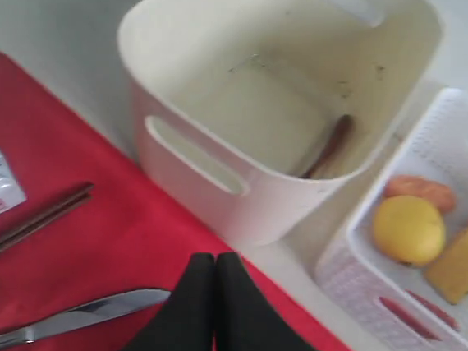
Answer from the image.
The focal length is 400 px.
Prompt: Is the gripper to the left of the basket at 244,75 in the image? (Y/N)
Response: Y.

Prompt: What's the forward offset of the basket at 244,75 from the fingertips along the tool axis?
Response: 36 cm.

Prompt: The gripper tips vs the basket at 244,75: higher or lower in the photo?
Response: Lower.

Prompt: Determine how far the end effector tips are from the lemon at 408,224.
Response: 26 cm.

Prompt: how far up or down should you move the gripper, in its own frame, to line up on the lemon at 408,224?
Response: Down: 8 cm.

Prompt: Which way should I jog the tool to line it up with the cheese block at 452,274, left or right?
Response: Right.

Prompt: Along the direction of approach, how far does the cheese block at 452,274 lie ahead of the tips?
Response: 18 cm.

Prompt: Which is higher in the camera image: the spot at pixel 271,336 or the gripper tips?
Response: The gripper tips.

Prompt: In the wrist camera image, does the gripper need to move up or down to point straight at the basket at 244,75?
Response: Up.

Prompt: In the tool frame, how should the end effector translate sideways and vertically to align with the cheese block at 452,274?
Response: Right: 20 cm and down: 13 cm.

